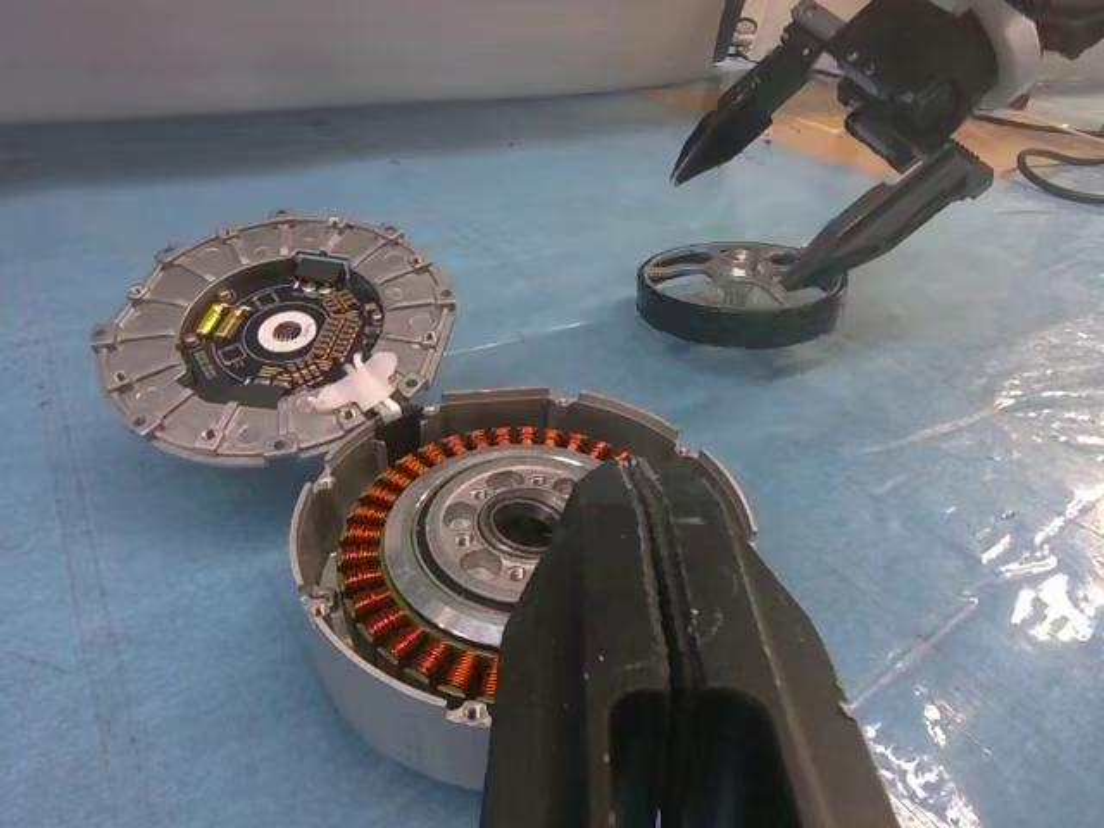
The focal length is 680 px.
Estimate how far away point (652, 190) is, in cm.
47.0
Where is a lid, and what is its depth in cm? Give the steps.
Location: (282, 335)
Endpoints: (109, 395), (448, 282)
Span in the image = √((448 - 109)² + (395 - 282)²) = 357 px
Physical span ≈ 9.4 cm
Depth = focal length × physical span / span in the image = 680 × 9.4 / 357 = 17.9 cm
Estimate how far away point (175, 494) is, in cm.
19.0
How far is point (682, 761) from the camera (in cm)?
6.1
